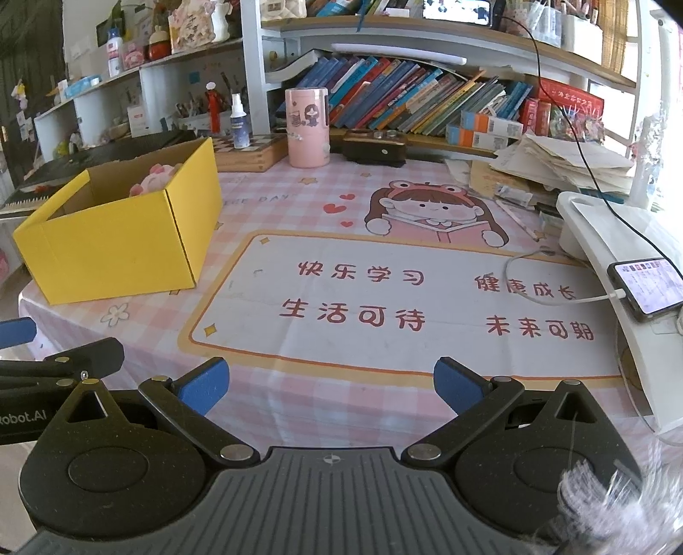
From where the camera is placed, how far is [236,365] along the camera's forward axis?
249 mm

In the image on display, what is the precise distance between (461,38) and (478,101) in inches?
6.56

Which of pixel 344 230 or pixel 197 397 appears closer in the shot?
pixel 197 397

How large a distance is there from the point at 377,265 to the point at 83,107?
1243 millimetres

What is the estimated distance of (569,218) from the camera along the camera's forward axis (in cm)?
32.2

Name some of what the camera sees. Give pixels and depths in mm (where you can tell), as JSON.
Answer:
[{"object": "dark case", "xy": [374, 150], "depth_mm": 593}, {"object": "box wall", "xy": [114, 245], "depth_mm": 273}, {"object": "pink cylinder cup", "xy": [307, 126], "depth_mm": 549}, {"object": "white printed mat", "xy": [406, 299], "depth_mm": 306}, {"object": "cable", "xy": [617, 294]}, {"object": "white stand", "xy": [619, 239]}]

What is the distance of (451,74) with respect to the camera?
0.59 m

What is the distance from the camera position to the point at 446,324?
27.8cm

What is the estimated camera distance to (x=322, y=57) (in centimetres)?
62.5

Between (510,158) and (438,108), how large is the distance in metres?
0.21

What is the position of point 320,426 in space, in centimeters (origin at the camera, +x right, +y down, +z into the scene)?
(-0.8, 11.7, 24.3)

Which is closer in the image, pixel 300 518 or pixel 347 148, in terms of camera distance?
pixel 300 518

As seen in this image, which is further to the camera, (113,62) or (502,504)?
(113,62)

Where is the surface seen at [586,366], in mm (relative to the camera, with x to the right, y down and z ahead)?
(243, 79, 223)

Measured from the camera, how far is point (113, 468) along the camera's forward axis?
1.69 inches

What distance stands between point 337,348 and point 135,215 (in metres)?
0.23

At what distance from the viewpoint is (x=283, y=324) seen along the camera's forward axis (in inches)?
11.20

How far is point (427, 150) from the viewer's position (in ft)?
2.20
